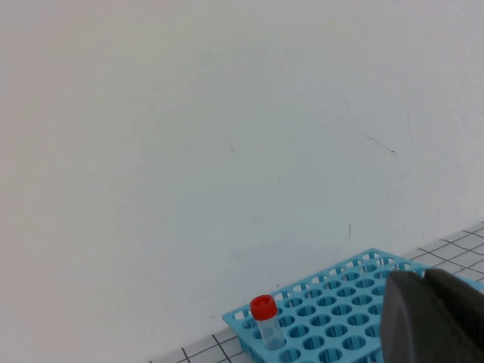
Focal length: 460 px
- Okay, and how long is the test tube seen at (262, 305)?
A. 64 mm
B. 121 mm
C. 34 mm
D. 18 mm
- A.
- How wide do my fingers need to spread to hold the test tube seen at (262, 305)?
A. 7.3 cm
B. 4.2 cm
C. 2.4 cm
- C.
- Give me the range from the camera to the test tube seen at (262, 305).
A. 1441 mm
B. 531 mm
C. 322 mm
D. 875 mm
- B.
